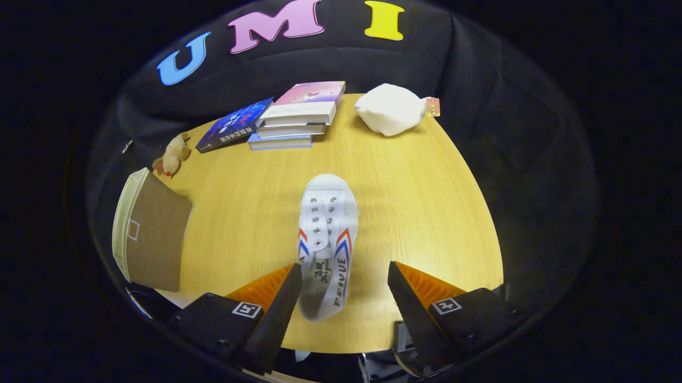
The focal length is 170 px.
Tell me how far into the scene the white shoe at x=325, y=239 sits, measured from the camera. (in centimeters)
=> The depth is 21.5 centimeters.
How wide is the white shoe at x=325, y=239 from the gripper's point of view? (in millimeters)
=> The white shoe at x=325, y=239: about 70 millimeters.
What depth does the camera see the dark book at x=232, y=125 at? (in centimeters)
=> 37.7 centimeters or so.
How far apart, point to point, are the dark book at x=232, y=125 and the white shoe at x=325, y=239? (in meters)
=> Around 0.452 meters.
